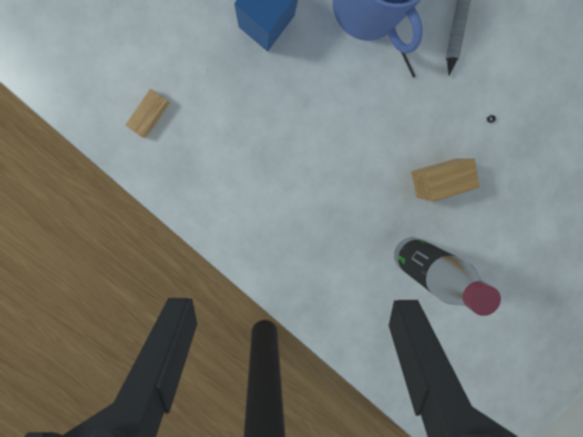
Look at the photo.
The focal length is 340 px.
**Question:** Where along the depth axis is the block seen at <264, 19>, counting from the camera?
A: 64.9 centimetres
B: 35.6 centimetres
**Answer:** B

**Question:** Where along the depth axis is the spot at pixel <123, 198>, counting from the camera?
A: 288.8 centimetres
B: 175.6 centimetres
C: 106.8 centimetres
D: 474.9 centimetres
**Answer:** C

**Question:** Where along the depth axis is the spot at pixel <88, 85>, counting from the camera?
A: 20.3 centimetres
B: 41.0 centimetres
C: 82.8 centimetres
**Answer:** B

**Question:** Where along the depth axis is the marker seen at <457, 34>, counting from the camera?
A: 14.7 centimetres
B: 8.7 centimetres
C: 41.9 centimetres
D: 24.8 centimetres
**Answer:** C

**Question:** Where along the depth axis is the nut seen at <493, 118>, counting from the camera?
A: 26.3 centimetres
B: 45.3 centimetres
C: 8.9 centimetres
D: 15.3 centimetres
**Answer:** B

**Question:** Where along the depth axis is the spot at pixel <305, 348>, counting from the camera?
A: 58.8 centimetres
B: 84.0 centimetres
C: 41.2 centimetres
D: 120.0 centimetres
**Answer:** D

